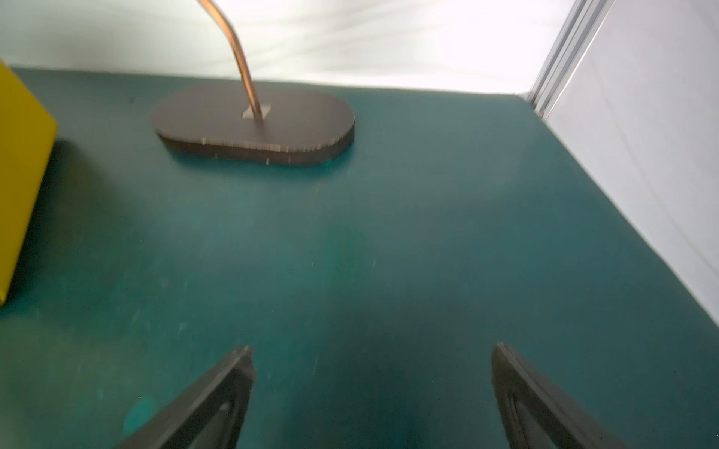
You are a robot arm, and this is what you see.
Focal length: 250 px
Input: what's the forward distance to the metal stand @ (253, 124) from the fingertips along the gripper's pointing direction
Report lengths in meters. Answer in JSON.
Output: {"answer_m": 0.226}
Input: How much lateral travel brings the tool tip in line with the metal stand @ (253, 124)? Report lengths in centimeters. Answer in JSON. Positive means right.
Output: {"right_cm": -12.5}
